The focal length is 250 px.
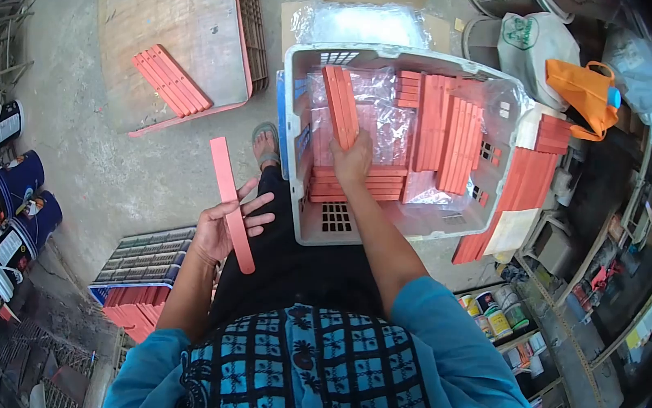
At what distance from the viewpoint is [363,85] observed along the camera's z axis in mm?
510

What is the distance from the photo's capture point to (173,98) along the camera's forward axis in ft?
1.54

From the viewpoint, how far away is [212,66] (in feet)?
1.55

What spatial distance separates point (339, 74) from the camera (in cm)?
42.3

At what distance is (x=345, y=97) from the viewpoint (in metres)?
0.44

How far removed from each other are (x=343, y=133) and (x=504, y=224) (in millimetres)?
723

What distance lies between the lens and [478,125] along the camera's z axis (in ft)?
1.55

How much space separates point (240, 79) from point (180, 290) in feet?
1.52

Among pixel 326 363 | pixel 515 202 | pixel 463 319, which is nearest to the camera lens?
pixel 326 363

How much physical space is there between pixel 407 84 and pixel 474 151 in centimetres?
22.6

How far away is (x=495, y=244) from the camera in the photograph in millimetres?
795

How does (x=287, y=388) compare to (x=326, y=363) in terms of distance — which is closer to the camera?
(x=287, y=388)

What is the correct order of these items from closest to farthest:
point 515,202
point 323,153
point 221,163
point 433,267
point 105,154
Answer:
point 221,163, point 323,153, point 515,202, point 105,154, point 433,267

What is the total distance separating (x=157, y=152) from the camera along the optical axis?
855 millimetres

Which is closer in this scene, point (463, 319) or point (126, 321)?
point (463, 319)

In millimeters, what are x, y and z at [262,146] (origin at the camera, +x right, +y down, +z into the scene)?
(-228, -209, 871)

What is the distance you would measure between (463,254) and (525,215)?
0.33 m

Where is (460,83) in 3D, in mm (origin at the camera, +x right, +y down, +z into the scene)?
(301, -269, 451)

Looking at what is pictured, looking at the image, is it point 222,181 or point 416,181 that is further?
point 416,181

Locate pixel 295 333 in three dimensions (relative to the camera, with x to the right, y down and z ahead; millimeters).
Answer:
(-27, 120, 208)

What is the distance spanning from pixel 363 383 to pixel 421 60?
552mm

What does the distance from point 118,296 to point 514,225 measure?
5.475ft

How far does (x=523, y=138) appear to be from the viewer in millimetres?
569
